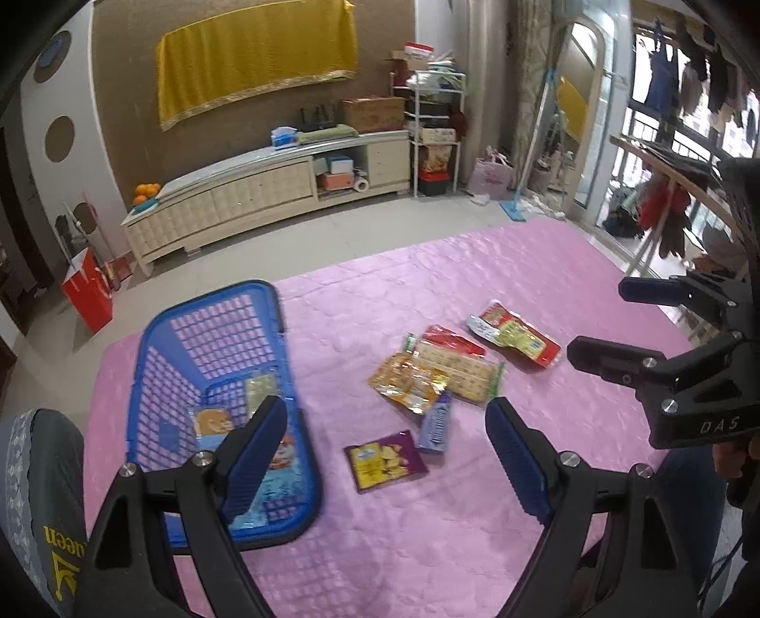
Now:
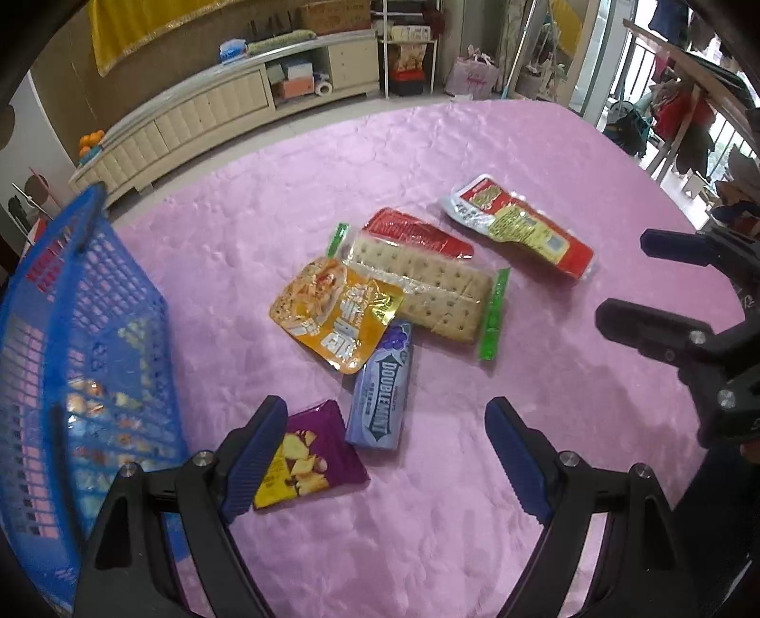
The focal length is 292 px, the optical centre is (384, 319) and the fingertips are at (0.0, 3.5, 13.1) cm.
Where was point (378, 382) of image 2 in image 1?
[436, 419]
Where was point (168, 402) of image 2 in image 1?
[298, 429]
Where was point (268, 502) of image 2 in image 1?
[370, 484]
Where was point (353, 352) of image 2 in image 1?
[422, 404]
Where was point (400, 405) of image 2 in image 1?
[447, 431]
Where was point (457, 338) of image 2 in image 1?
[475, 400]
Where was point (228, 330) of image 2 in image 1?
[339, 390]
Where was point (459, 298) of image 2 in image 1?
[476, 378]
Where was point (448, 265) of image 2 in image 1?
[471, 360]
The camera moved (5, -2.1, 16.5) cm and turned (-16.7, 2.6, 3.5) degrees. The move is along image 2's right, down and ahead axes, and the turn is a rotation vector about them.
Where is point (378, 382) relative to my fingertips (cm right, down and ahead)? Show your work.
In image 1: (436, 419)
Lens distortion: too large to triangulate
Estimated depth ≈ 16.2 cm
Right of the camera = (x - centre x) × depth / focal length = (378 - 384) × 16.2 / 292 = -0.3 cm
Down from the camera = (y - centre y) × depth / focal length = (382 - 319) × 16.2 / 292 = 3.5 cm
Offset = (right, down, depth) - fingertips = (-0.3, 3.5, 16.2) - (0.0, 3.5, 13.1) = (-0.3, 0.0, 3.1) cm
Between the fingers? no
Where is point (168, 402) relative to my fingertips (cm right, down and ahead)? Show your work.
In image 1: (298, 429)
Lens distortion: too large to triangulate
Estimated depth ≈ 16.1 cm
Right of the camera ≈ -15.5 cm
Down from the camera ≈ 6.0 cm
Offset = (right, down, depth) - fingertips = (-15.5, 6.0, 16.1) - (0.0, 3.5, 13.1) = (-15.5, 2.5, 3.0) cm
Between the fingers? no
